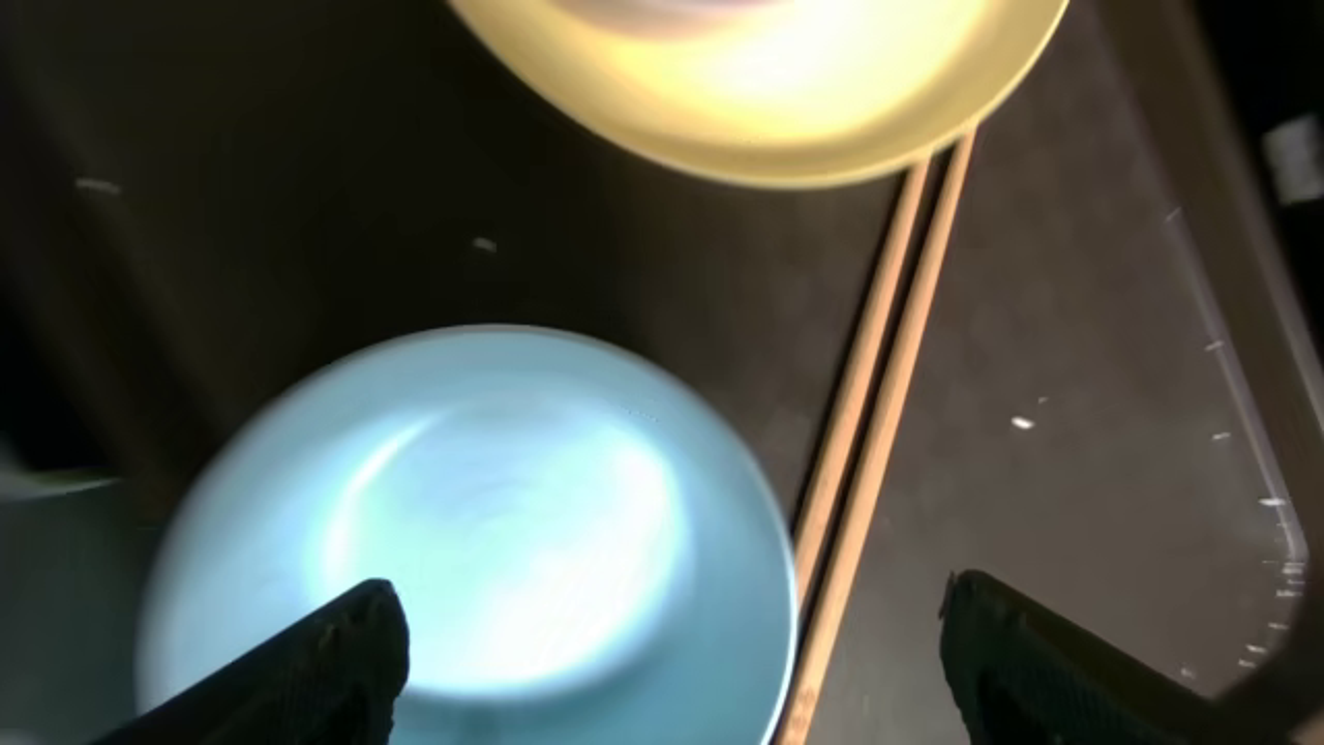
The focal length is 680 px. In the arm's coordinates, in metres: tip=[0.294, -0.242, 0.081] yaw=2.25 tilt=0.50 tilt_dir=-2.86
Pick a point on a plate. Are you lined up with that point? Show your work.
Plate: pixel (493, 466)
Going straight down, the gripper lands at: (598, 504)
Gap right in the image ≈ -0.027 m
Gap up in the image ≈ 0.010 m
Image right, in the arm's axes = (cos(yaw), sin(yaw)) = (cos(2.25), sin(2.25)) = (-0.628, 0.778)
Image up, in the arm's axes = (-sin(yaw), cos(yaw)) = (-0.778, -0.628)
Move = gap right * image right + gap up * image up = -0.027 * (-0.628, 0.778) + 0.010 * (-0.778, -0.628) = (0.009, -0.027) m
Goal = tip + move = (0.294, -0.242) + (0.009, -0.027) = (0.303, -0.269) m
Length of the move = sqrt(0.009^2 + (-0.027)^2) = 0.028 m
Lined up (within 0.02 m)? 0.028 >= 0.02, so no
